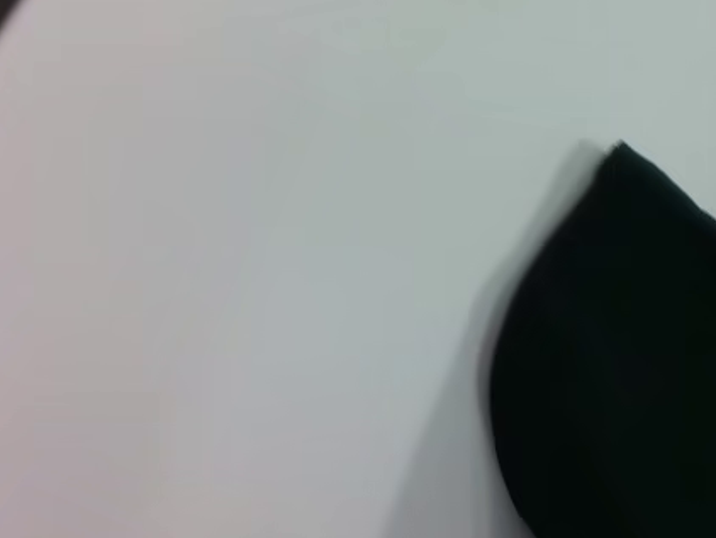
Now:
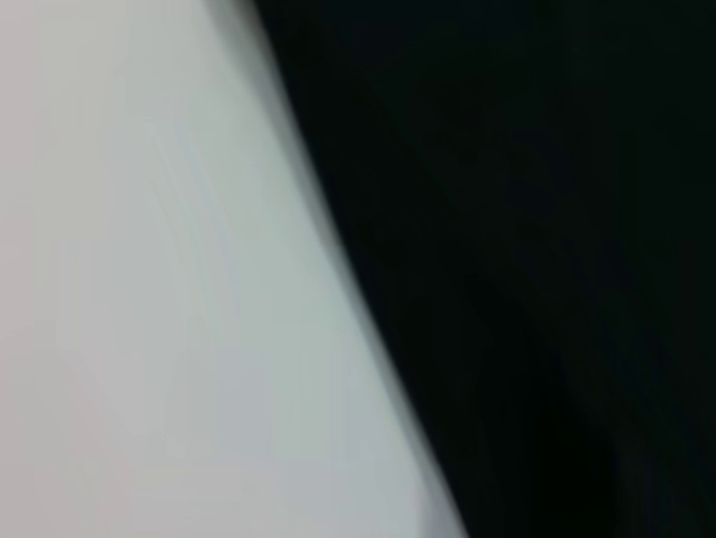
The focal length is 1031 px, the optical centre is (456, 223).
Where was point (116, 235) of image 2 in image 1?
[701, 97]
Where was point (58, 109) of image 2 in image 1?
[667, 8]
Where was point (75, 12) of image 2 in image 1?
out of view
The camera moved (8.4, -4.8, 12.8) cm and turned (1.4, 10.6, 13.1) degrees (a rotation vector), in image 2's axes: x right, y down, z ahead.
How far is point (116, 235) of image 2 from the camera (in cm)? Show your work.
Match in image 1: (701, 97)
Lens distortion: small
With the camera's turn undone = (701, 97) rotated by (-1.4, -10.6, -13.1) degrees = (476, 96)
Shift in x = 476 - 116 = 360 px
Pixels from centre = 476 - 456 = 20 px
Depth = (focal length * move right - pixels from centre * move ahead) / shift = (1031 * 8.4 - 20 * 12.8) / 360 = (8660.4 - 256) / 360 = 8404.4 / 360 = 23.3 cm
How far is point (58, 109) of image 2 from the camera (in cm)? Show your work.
Match in image 1: (667, 8)
Lens distortion: small
With the camera's turn undone = (667, 8) rotated by (-1.4, -10.6, -13.1) degrees = (425, 17)
Shift in x = 425 - 58 = 367 px
Pixels from centre = 425 - 456 = -31 px
Depth = (focal length * move right - pixels from centre * move ahead) / shift = (1031 * 8.4 - (-31) * 12.8) / 367 = (8660.4 - (-396.8)) / 367 = 9057.2 / 367 = 24.7 cm
